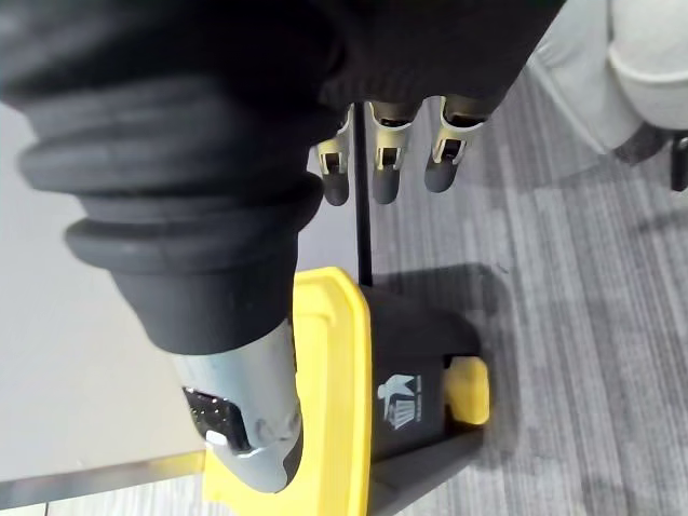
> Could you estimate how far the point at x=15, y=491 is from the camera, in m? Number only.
0.387
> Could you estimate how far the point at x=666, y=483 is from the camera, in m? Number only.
0.423
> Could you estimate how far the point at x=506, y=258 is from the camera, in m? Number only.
0.648
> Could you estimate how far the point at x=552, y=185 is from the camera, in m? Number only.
0.621
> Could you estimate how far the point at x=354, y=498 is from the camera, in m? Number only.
0.275
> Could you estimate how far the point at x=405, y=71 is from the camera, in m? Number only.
0.073
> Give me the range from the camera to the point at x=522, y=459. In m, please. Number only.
0.545
